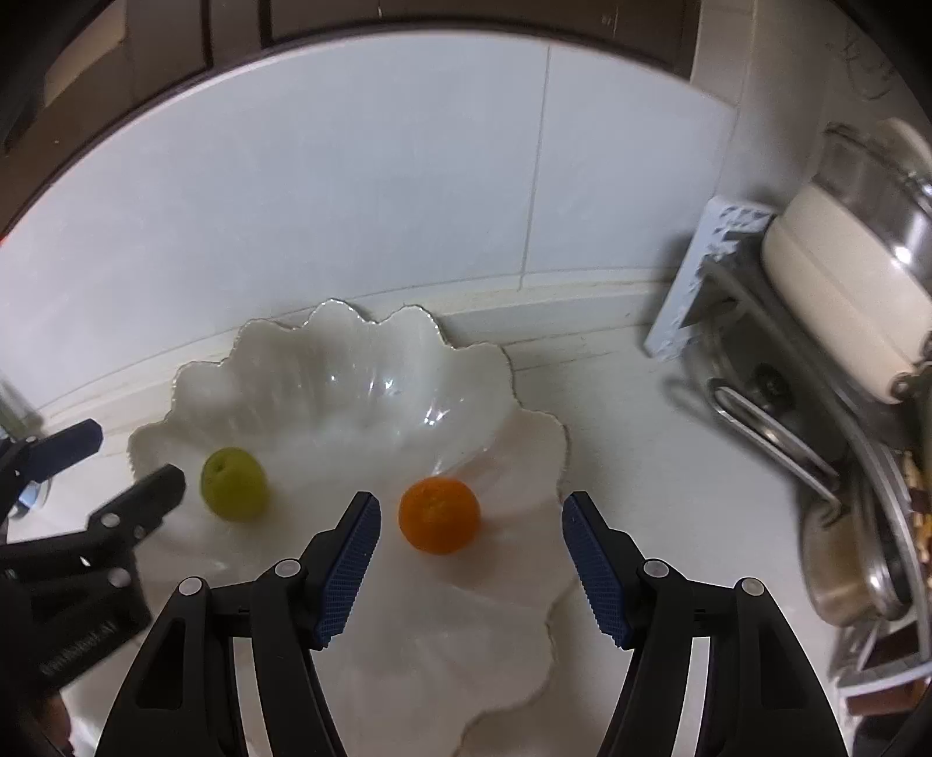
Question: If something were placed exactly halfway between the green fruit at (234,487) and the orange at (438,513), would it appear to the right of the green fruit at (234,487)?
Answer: yes

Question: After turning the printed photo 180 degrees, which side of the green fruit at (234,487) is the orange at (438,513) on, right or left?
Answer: left

